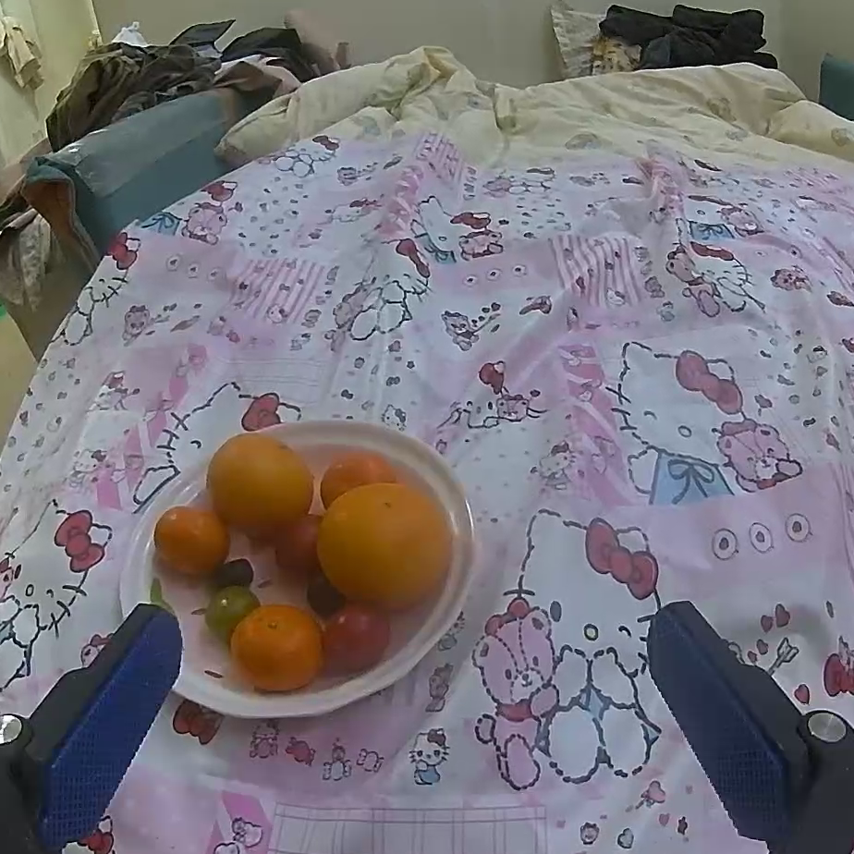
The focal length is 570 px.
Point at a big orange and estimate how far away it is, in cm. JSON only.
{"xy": [382, 539], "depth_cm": 25.7}
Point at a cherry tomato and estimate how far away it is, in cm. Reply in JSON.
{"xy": [356, 639], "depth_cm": 24.6}
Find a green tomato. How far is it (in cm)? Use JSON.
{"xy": [233, 605], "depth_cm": 27.1}
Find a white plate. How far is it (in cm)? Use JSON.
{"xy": [207, 680], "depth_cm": 24.4}
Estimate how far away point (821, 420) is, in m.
0.29
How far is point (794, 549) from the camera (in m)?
0.25
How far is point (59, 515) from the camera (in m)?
0.32
